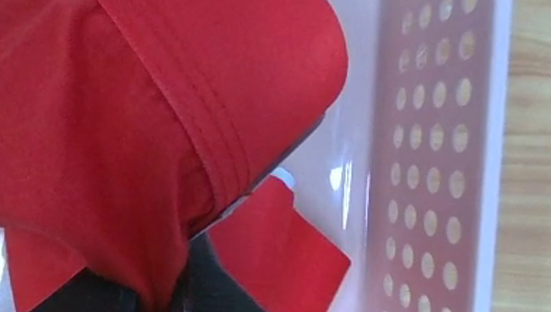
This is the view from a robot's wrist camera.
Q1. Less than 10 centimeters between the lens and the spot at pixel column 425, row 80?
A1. no

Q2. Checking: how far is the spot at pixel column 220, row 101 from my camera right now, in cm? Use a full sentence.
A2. From the lens, the spot at pixel column 220, row 101 is about 10.4 centimeters away.

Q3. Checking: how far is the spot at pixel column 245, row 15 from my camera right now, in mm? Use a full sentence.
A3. The z-distance from the camera to the spot at pixel column 245, row 15 is 109 millimeters.

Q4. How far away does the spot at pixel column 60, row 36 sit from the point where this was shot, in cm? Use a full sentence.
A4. Seen from the camera, the spot at pixel column 60, row 36 lies at a depth of 10.0 centimeters.

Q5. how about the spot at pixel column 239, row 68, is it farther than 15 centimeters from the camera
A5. no

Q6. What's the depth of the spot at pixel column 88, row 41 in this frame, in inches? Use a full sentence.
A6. From the viewpoint of this photo, the spot at pixel column 88, row 41 is 4.0 inches away.

